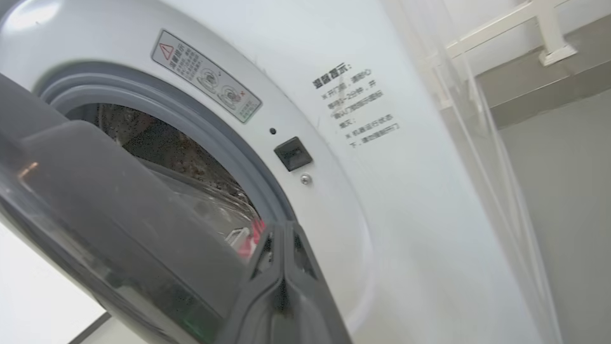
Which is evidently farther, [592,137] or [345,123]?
[592,137]

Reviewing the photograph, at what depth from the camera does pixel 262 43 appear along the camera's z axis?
18.1 centimetres

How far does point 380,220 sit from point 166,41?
0.194 metres

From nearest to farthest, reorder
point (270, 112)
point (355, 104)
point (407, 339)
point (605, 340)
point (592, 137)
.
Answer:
point (355, 104) → point (270, 112) → point (407, 339) → point (605, 340) → point (592, 137)

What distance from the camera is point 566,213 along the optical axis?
63.3cm

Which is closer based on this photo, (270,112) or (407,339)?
(270,112)

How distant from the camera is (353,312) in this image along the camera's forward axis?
1.031ft

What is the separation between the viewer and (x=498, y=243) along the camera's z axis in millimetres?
209

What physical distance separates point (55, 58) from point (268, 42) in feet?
0.680

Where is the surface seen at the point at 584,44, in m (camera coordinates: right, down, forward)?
(0.782, -0.357, 0.962)

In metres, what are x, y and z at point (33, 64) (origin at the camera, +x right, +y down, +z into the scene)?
(-0.243, -0.098, 0.264)

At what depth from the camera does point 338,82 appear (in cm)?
18.0

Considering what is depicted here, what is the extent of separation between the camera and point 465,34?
3.528ft

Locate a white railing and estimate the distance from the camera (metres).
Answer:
(540,9), 0.941 metres

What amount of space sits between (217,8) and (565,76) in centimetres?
102.9

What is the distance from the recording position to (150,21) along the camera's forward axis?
0.212 m

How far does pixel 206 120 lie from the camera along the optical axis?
0.247 metres

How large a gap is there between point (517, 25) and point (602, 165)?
0.507m
